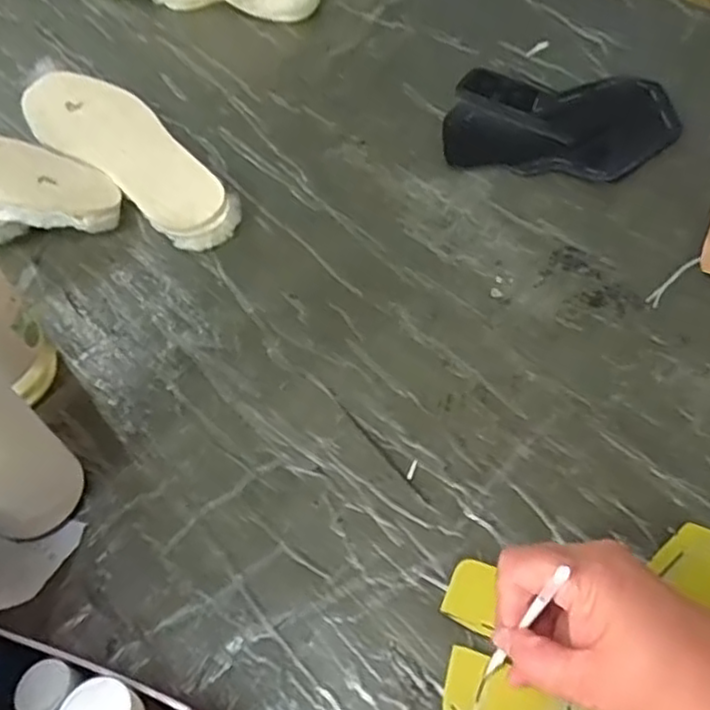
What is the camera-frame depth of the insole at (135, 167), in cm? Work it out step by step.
Edge pixels: (31, 82), (232, 236)
Actual size across the view: about 21.9 cm
Size in the image = sqrt((232 - 31)^2 + (236 - 82)^2) = 253 px
Focal length: about 700 px
Distance = focal length * actual size / size in the image = 700 * 21.9 / 253 = 60.6 cm
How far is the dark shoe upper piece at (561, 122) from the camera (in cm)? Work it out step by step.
Edge pixels: (443, 119), (680, 133)
Actual size across the view: about 20.6 cm
Size in the image = sqrt((680 - 443)^2 + (133 - 119)^2) = 237 px
Distance = focal length * actual size / size in the image = 700 * 20.6 / 237 = 60.8 cm
